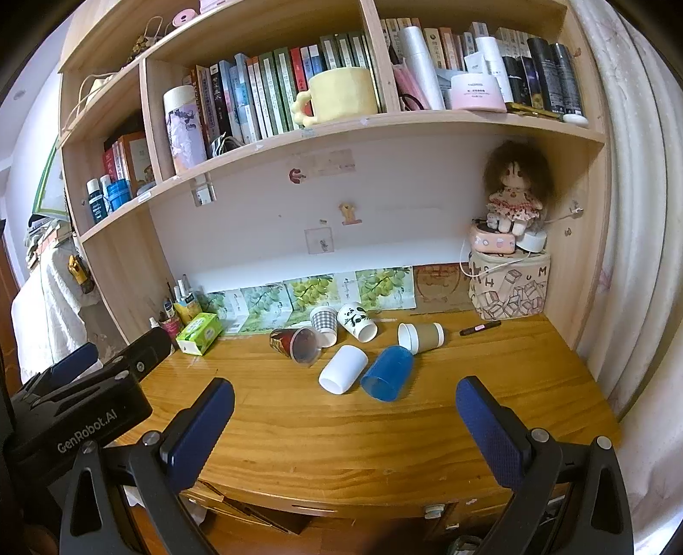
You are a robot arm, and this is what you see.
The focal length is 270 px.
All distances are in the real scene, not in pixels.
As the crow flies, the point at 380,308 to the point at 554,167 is 582 mm.
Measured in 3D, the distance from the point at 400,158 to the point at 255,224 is 411 mm.
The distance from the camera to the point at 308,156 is 597 mm.
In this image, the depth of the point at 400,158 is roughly 575 mm.
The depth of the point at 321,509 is 313 mm.
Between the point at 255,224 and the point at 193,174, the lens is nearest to the point at 193,174.
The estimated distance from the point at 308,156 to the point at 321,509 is 731 mm.
